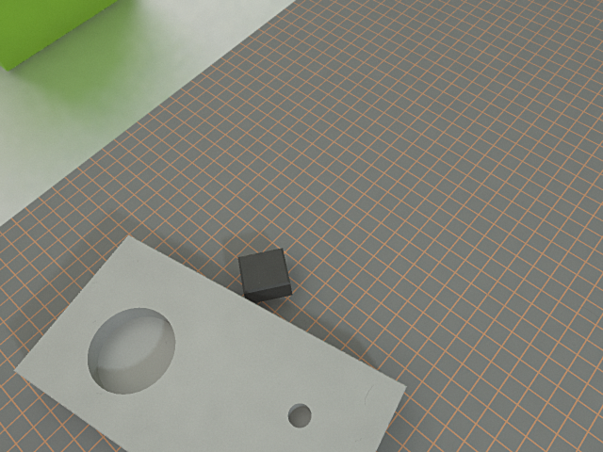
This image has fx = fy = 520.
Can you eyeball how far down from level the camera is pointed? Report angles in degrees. 59 degrees
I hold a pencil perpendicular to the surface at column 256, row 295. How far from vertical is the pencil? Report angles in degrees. 88 degrees
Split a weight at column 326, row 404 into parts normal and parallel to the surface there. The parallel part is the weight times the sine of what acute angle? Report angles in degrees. 0 degrees
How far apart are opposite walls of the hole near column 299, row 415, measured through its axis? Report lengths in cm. 1 cm
